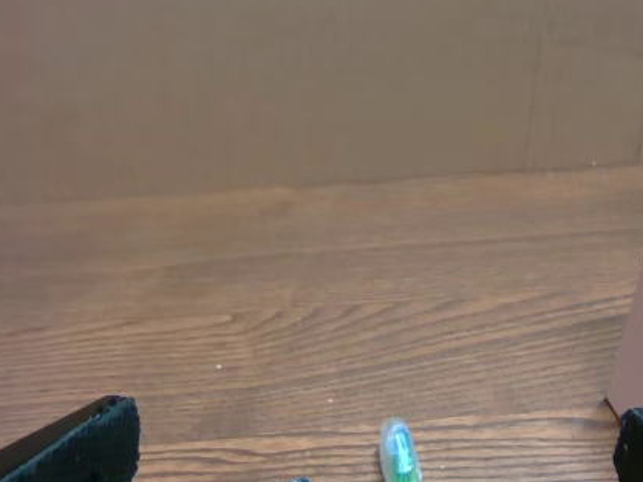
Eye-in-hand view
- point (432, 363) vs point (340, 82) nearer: Point (432, 363)
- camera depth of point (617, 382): 0.27m
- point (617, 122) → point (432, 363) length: 0.43m
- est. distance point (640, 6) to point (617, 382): 0.44m
